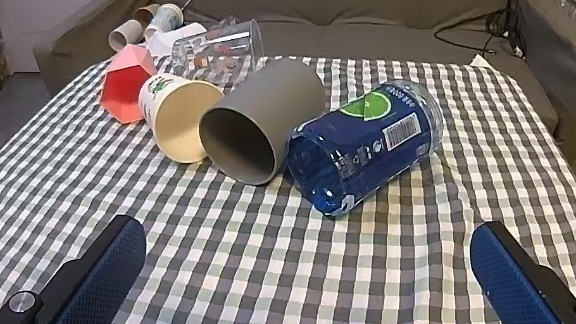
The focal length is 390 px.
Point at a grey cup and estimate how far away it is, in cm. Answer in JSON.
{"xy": [266, 118], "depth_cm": 27.6}
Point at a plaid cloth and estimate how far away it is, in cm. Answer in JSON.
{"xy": [273, 314], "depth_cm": 20.5}
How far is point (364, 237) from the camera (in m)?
0.255
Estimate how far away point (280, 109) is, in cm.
29.1
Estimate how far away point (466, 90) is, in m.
0.422
